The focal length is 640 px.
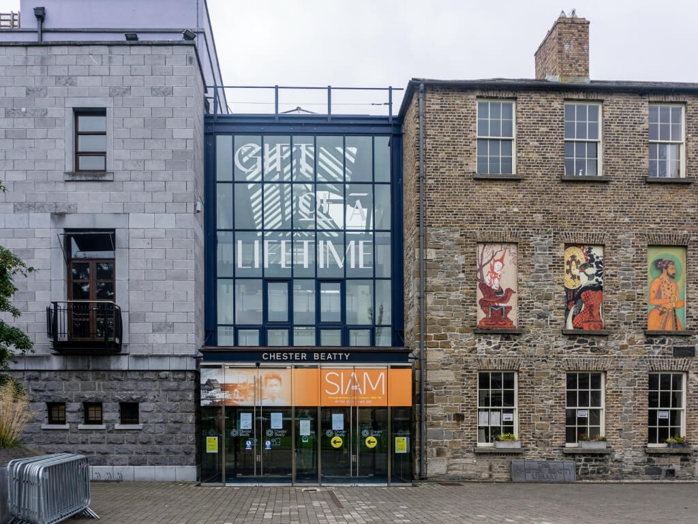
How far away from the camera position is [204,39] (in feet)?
78.7

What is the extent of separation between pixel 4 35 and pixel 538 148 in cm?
2131

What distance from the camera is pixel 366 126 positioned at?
19359 millimetres

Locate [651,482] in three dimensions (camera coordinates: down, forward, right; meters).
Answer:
(5.90, 17.14, 8.11)

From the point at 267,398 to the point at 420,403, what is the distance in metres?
4.08

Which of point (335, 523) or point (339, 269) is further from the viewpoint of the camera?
point (339, 269)

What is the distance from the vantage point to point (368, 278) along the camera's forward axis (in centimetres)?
1914

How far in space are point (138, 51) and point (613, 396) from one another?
1588cm

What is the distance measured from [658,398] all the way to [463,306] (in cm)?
595

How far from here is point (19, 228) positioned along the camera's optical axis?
17094mm

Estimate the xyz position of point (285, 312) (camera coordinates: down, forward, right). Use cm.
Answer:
(148, 1897, -189)

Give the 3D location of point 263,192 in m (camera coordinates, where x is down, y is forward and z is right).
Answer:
(-2.09, 19.14, -2.56)

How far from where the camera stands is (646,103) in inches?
704

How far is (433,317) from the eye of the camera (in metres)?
17.3

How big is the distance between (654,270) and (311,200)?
9.92 meters

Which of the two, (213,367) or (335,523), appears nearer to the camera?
(335,523)

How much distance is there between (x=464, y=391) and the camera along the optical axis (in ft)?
56.2

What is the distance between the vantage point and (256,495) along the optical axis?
49.6 feet

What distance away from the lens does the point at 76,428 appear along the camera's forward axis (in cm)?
1670

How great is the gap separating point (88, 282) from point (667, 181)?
635 inches

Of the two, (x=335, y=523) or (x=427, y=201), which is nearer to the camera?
(x=335, y=523)
